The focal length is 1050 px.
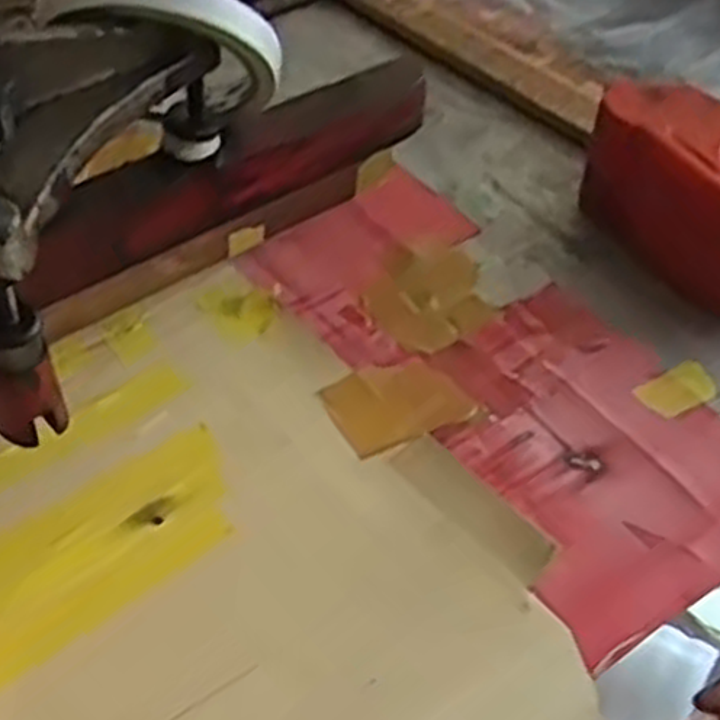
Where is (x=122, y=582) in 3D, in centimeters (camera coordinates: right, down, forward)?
(-9.0, 8.5, 38.8)

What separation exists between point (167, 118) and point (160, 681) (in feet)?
0.762

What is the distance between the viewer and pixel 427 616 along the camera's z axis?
0.384 metres

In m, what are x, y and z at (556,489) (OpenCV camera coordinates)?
(0.079, 0.054, 0.434)

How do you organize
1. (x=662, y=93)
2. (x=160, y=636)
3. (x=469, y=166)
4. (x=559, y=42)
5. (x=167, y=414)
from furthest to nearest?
(x=559, y=42)
(x=469, y=166)
(x=662, y=93)
(x=167, y=414)
(x=160, y=636)

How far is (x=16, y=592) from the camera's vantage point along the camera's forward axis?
0.380m

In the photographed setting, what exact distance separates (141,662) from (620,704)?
3.379 ft

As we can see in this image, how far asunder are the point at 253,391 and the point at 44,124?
0.480 ft

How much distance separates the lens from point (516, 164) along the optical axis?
600 mm

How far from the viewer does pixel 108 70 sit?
0.405 meters

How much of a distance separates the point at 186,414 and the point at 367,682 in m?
0.150

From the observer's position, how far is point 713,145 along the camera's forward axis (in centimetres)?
50.6

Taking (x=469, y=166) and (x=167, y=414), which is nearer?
(x=167, y=414)

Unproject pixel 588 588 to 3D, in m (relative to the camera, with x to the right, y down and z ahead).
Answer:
(0.088, 0.089, 0.409)

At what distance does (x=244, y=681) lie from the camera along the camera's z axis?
359mm

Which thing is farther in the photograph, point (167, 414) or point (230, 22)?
point (167, 414)

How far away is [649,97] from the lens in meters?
0.535

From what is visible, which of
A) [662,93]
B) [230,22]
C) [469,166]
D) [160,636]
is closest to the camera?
[160,636]

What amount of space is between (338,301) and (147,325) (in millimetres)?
91

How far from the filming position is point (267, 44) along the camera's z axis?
1.412 ft

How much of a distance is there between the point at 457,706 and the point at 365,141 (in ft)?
0.906

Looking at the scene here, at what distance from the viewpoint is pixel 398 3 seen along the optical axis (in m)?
0.709
